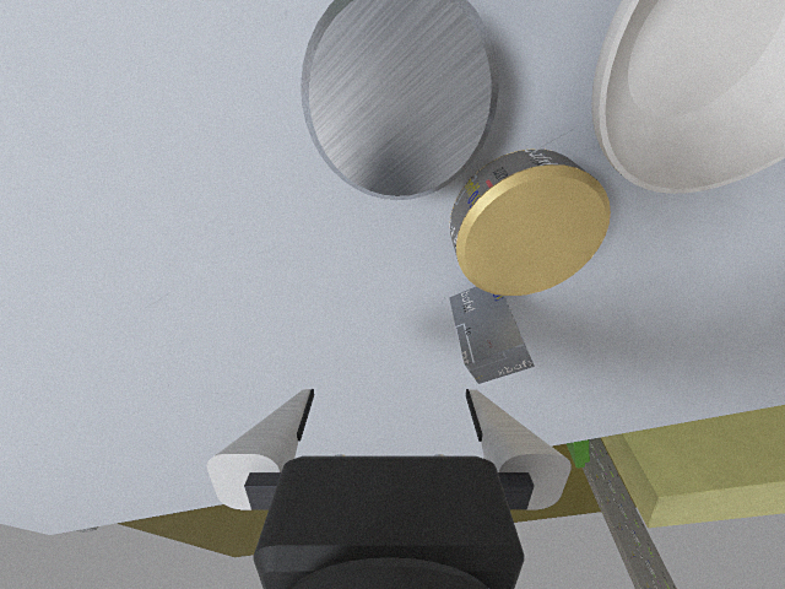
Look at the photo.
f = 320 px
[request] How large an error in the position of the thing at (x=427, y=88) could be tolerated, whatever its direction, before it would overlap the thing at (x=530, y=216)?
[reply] Around 0.017 m
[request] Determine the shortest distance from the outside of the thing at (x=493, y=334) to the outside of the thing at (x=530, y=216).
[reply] Around 0.008 m
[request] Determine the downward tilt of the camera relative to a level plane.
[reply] Around 49 degrees
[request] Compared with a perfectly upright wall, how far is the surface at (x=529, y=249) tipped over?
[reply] Around 90 degrees
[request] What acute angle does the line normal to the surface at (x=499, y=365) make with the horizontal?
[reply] Around 90 degrees
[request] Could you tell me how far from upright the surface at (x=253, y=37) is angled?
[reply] Around 90 degrees
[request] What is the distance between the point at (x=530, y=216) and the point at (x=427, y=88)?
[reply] Around 0.083 m
